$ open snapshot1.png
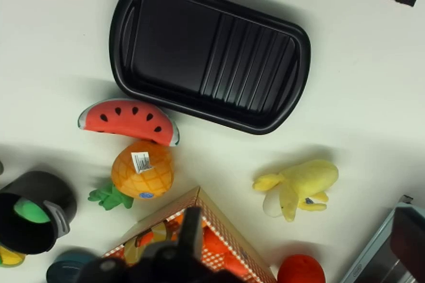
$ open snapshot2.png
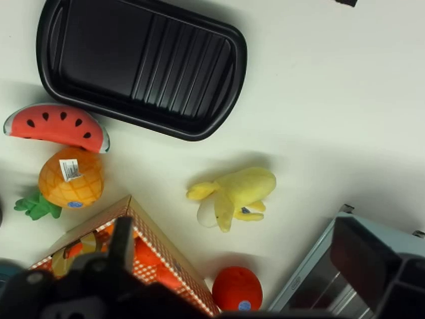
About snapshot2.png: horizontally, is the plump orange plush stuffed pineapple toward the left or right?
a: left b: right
a

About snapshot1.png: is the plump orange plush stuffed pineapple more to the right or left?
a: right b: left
b

